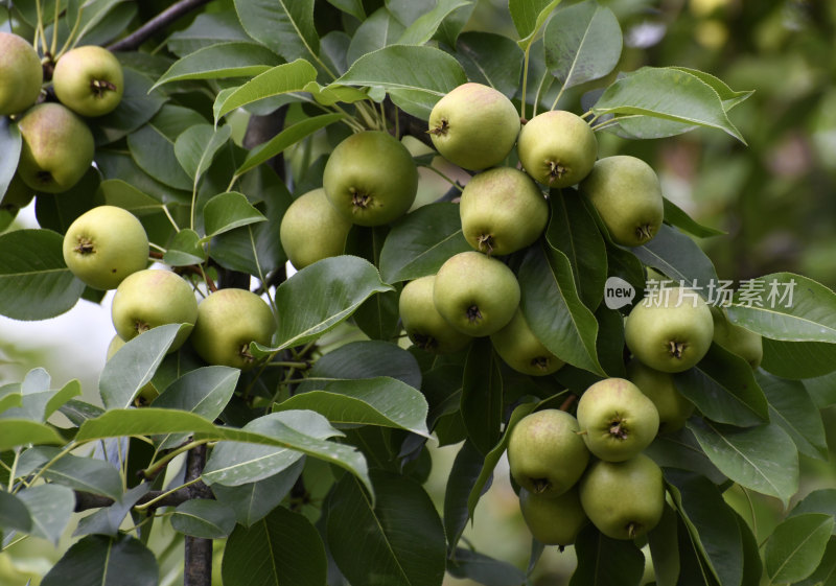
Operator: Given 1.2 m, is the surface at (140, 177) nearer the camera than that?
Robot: yes
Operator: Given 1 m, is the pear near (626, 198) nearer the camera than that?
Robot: yes
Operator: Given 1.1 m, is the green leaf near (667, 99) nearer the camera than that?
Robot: yes
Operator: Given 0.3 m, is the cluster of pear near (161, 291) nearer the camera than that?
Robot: no
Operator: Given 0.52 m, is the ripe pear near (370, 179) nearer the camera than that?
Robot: no
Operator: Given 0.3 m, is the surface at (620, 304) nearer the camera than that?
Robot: no
